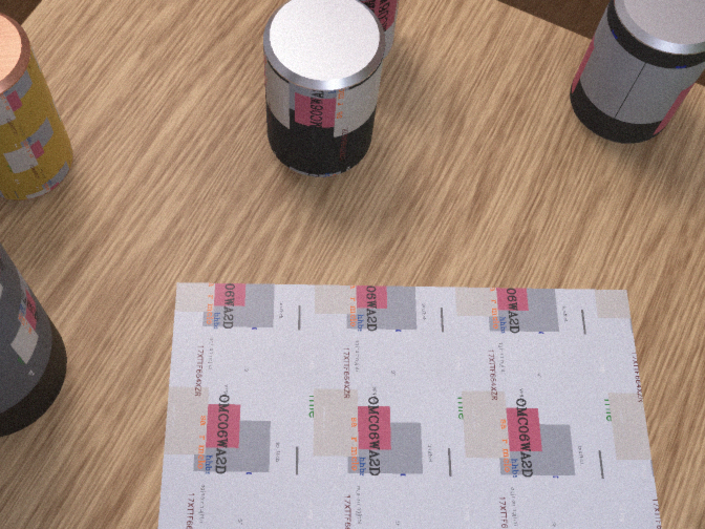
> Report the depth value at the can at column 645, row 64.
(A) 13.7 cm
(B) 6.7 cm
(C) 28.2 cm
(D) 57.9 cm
D
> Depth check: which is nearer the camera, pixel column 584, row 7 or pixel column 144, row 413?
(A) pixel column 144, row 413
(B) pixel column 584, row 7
A
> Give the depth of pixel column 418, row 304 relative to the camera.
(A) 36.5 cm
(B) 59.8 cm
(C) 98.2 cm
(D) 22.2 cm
B
